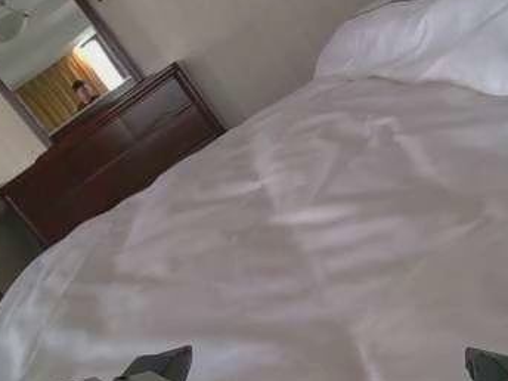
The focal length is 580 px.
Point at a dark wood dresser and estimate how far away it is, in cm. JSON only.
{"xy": [112, 155], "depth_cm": 302.8}
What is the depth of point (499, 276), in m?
0.322
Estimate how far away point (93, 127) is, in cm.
297.9
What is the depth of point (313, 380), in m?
0.372
